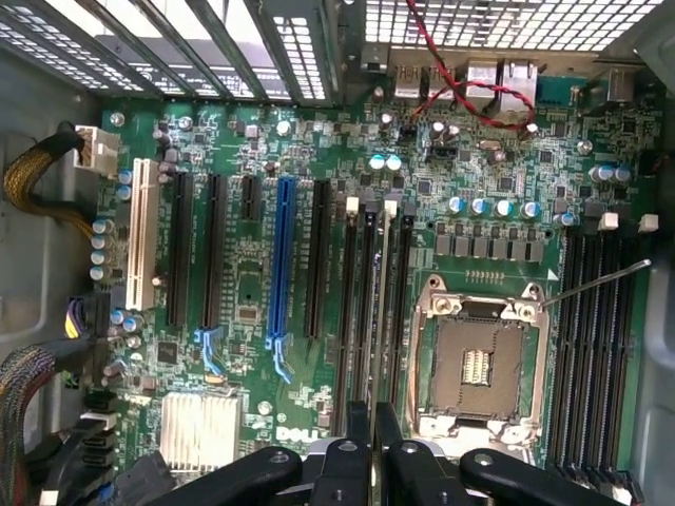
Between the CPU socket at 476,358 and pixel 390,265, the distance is 7.3 centimeters.
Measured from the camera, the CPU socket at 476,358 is 23.9 centimeters away.
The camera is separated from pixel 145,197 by 23.3 centimeters.
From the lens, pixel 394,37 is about 19.4 centimeters away.
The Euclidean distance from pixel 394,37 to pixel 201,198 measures 13.8 centimeters.
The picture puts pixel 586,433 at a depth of 23.5 centimeters.
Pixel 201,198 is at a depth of 24.6 centimeters.
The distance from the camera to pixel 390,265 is 23.9 centimeters.
